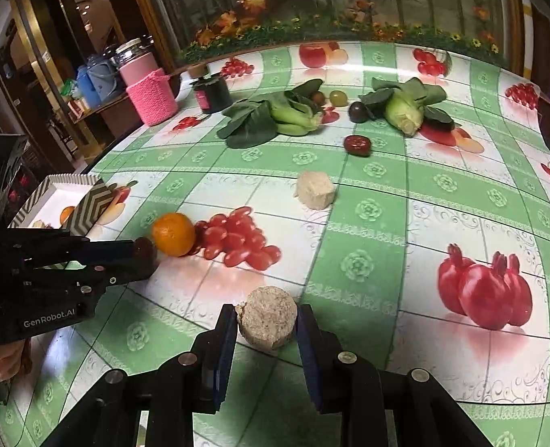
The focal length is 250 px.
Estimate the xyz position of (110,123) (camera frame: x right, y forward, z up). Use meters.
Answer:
(-1.102, 1.323, 0.718)

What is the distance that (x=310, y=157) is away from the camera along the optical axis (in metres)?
0.234

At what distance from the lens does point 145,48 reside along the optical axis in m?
0.332

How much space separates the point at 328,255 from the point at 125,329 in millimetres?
154

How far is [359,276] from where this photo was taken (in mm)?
143

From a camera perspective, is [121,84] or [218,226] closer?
[218,226]

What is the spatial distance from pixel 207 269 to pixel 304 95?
25.3 cm

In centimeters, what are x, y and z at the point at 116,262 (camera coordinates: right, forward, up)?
(-11.1, 14.7, -2.5)

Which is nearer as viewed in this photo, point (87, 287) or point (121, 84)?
point (87, 287)

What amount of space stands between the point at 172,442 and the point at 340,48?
0.498 metres

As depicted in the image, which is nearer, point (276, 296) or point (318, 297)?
point (276, 296)

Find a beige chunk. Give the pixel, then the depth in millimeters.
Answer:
(267,321), 107 millimeters

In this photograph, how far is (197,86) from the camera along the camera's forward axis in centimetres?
34.6

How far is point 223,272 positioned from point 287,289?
4.7cm

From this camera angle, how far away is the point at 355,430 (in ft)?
0.136

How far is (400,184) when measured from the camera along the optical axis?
0.621 feet

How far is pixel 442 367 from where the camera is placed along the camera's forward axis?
0.311ft

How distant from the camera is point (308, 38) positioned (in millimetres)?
912
